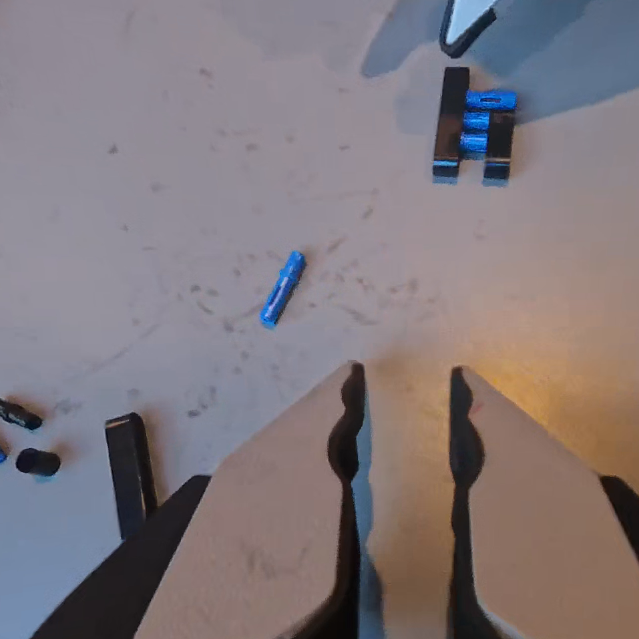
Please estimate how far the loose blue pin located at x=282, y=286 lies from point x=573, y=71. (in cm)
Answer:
12.0 cm
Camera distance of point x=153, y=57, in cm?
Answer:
23.2 cm
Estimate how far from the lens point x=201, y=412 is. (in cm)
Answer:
16.6 cm
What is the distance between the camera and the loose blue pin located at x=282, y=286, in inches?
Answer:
6.8 in
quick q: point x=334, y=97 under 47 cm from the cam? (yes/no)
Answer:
yes
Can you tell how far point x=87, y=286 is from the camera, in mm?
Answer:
196 mm
